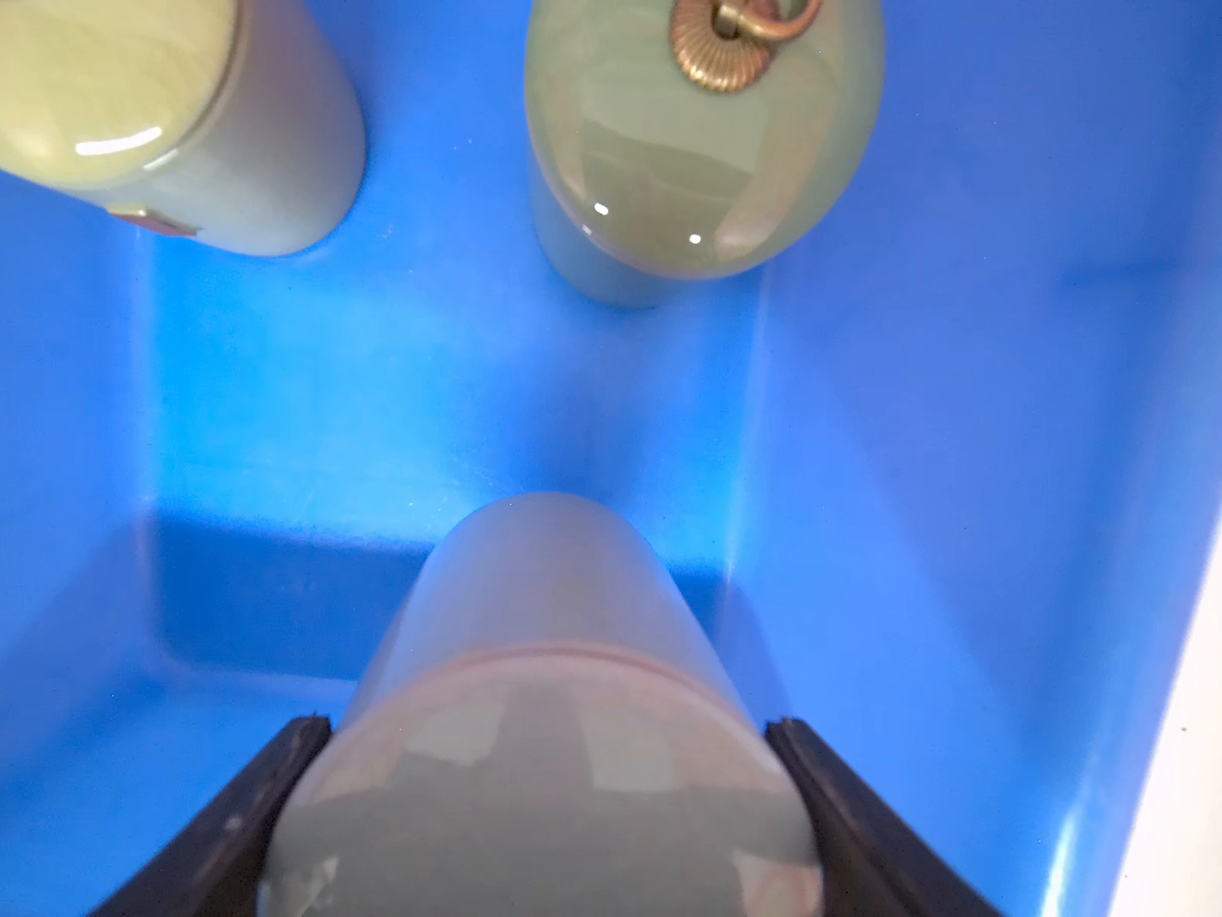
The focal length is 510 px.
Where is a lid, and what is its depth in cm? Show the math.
Position in the image: (554, 781)
Edge pixels: (300, 781), (790, 781)
Apparent size = 790 − 300 = 490 px
Actual size ≈ 6.7 cm
Distance = focal length × actual size / apparent size = 510 × 6.7 / 490 = 7.0 cm
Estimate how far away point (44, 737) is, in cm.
17.6
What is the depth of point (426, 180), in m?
0.19
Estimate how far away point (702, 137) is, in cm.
11.1
